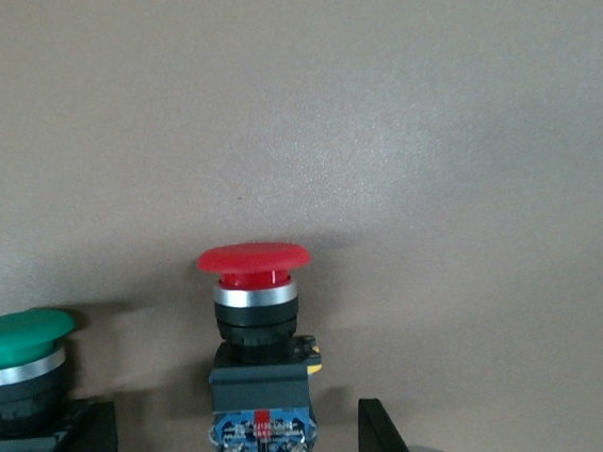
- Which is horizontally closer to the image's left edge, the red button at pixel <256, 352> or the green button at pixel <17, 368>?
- The green button
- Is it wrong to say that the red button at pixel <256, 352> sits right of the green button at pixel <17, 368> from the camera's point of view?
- No
